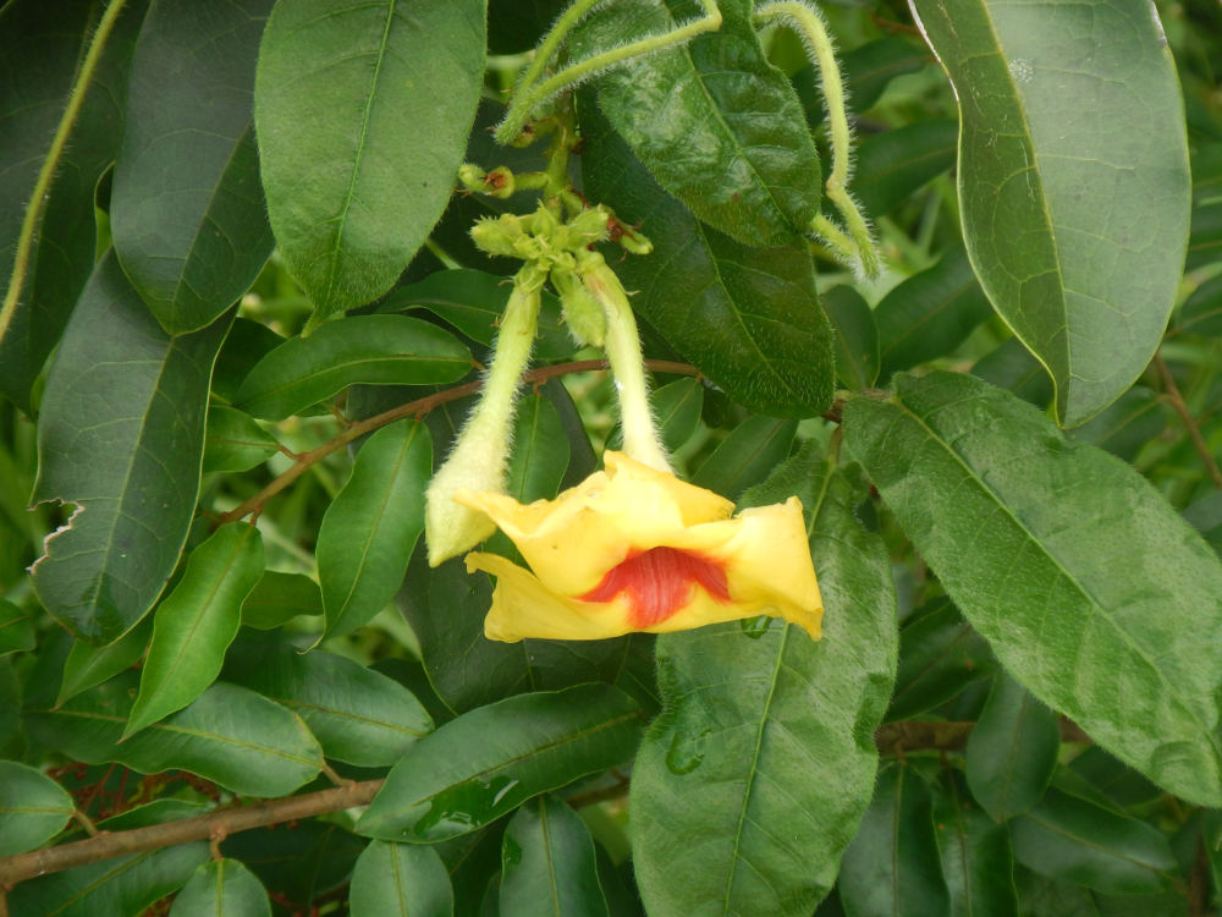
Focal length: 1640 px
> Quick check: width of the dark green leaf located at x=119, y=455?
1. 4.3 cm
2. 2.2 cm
2.
